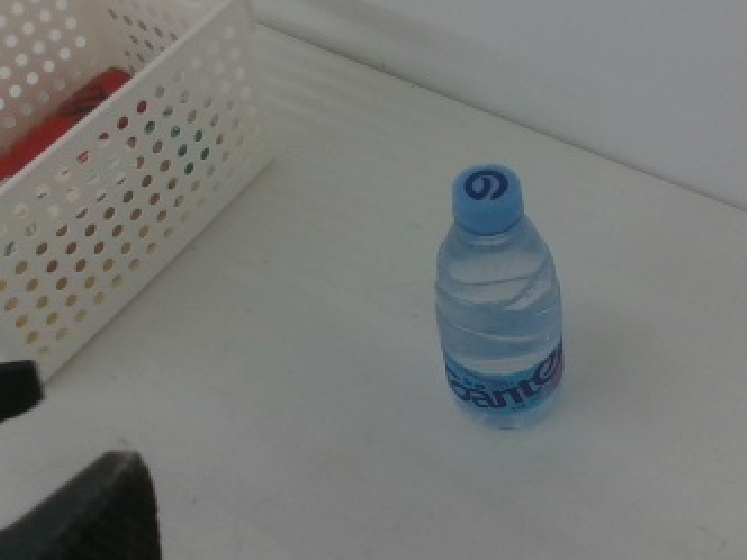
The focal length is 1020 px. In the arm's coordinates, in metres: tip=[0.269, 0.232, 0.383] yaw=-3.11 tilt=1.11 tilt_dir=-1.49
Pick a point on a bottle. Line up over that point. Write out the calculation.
Bottle: at (498, 293)
Going straight down, the gripper lands: below the picture
Offset right in the picture: about 0.007 m
Offset up in the picture: about 0.253 m
Picture right, in the arm's axes = (cos(yaw), sin(yaw)) = (cos(-3.11), sin(-3.11)) = (-1.000, -0.032)
Picture up, in the arm's axes = (-sin(yaw), cos(yaw)) = (0.032, -1.000)
Move = offset right * picture right + offset up * picture up = 0.007 * (-1.000, -0.032) + 0.253 * (0.032, -1.000) = (0.001, -0.253) m
Target = tip + move = (0.269, 0.232) + (0.001, -0.253) = (0.270, -0.021) m
Distance to move = sqrt(0.001^2 + (-0.253)^2) = 0.253 m
Already lined up (within 0.02 m)? 0.253 >= 0.02, so no
